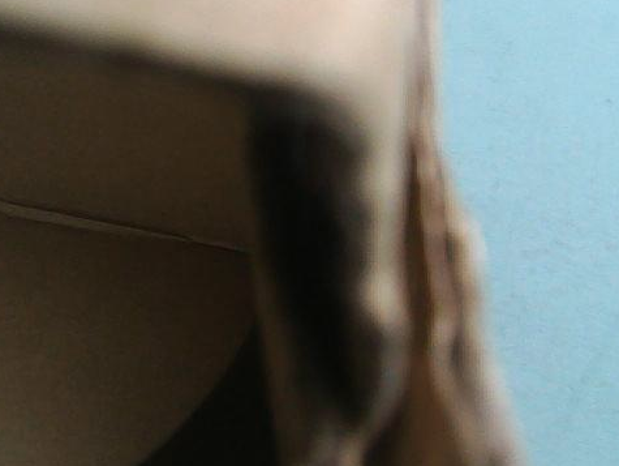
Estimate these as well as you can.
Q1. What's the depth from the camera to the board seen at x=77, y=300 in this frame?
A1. 8.9 inches

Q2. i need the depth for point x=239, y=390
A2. 3.6 inches

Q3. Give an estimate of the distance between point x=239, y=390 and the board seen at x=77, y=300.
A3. 6.0 inches

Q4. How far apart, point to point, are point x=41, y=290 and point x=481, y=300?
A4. 6.3 inches

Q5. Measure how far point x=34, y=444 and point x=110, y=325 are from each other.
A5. 1.7 inches

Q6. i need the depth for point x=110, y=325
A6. 8.9 inches

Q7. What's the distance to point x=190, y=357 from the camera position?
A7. 8.8 inches

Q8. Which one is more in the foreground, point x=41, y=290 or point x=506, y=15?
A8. point x=41, y=290

